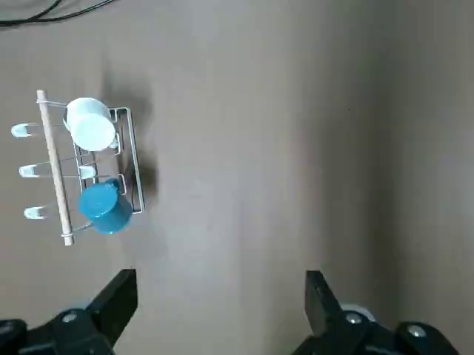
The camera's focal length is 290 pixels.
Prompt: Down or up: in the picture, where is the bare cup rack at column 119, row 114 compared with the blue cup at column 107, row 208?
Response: up

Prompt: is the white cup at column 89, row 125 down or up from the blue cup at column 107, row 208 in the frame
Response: up

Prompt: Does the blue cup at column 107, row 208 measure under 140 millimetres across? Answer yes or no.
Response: yes

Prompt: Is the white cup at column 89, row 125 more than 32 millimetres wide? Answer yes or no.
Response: yes

